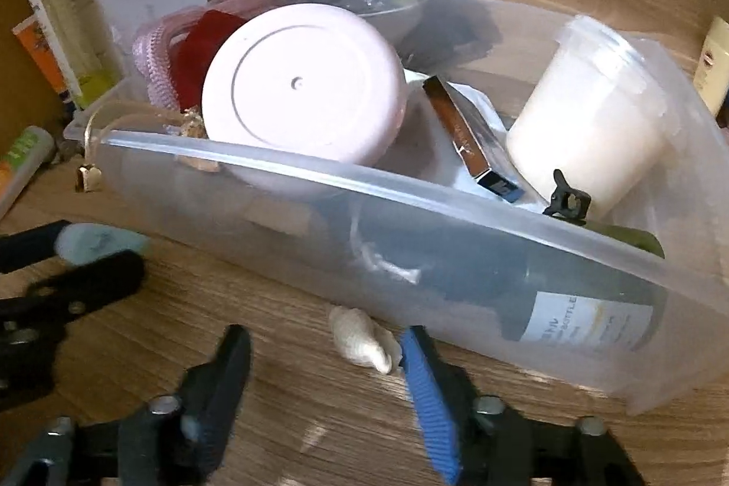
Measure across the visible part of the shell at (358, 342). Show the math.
Physical size ≈ 1.7 cm
Edge pixels: (346, 360), (375, 321)
Size in the image = sqrt((375 - 346)^2 + (360 - 321)^2) = 49 px
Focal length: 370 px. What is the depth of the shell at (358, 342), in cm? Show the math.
Distance = focal length * physical size / size in the image = 370 * 1.7 / 49 = 12.8 cm
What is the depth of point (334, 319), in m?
0.131
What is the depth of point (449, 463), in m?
0.062
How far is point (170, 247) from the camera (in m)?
0.175
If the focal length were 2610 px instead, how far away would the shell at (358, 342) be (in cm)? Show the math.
Distance = focal length * physical size / size in the image = 2610 * 1.7 / 49 = 90.6 cm
